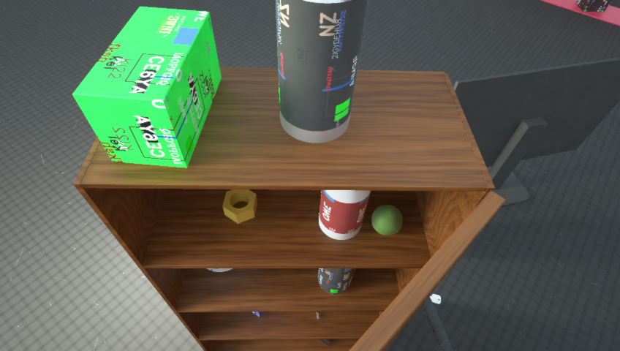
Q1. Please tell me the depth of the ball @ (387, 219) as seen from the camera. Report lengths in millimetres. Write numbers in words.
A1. four hundred twenty-eight millimetres

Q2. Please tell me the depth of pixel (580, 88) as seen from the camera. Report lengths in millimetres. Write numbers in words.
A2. eight hundred fifty-six millimetres

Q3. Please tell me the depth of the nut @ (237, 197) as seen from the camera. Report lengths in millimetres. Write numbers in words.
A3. four hundred seventy-one millimetres

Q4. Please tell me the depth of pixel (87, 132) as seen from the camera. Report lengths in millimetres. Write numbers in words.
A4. one thousand one hundred ninety-seven millimetres

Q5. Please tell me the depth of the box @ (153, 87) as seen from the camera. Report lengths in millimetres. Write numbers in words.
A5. two hundred sixty-one millimetres

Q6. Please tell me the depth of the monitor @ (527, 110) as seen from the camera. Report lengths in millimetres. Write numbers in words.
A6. eight hundred sixty-nine millimetres

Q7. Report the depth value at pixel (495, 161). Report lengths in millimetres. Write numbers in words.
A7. one thousand thirteen millimetres

